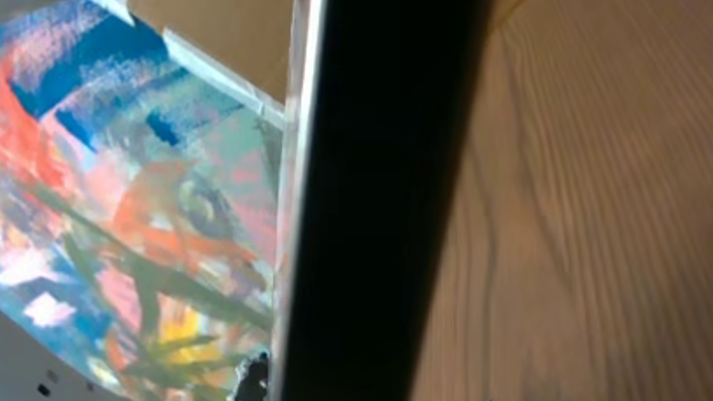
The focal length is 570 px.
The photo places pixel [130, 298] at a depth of 113.8 cm.
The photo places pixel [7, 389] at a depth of 27.8 cm.
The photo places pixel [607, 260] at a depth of 34.1 cm.
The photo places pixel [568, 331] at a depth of 33.3 cm.
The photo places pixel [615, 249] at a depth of 33.9 cm.
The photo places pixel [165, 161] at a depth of 91.2 cm.
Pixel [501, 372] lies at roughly 35.9 cm from the camera.
